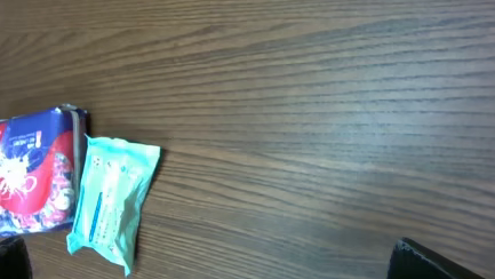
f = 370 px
Query: After turning this image a quarter turn counterclockwise, is the green packet at (120, 164) above or below the red-and-blue packet at (31, 145)?
Result: Above
Query: Which way, left or right in the image, would the red-and-blue packet at (31, 145) be shoved if the green packet at (120, 164) were pushed straight into it?
Result: Left
